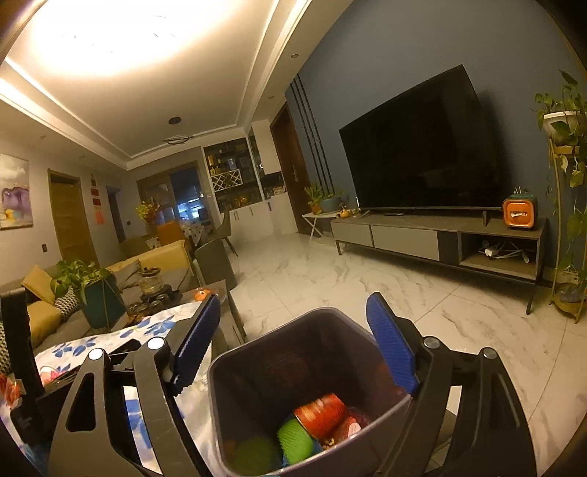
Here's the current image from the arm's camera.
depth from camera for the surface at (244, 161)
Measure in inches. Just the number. 184.2
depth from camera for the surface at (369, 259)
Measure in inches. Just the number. 78.4
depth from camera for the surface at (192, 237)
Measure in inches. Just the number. 125.1
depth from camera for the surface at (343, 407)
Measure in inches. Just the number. 12.3
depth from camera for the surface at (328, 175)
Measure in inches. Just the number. 110.5
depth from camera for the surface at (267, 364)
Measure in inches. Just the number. 13.0
